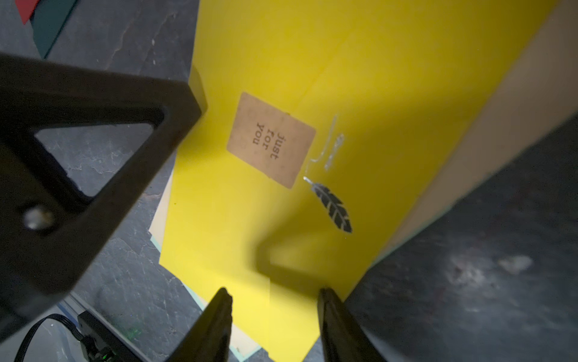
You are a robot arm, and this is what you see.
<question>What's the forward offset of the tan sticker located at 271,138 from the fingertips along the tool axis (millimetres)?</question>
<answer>23 mm</answer>
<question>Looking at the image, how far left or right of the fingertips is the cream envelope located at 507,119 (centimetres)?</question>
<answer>Right 6.4 cm</answer>
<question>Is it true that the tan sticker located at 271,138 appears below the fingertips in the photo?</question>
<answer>No</answer>
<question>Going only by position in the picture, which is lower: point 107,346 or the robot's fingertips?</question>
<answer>Point 107,346</answer>
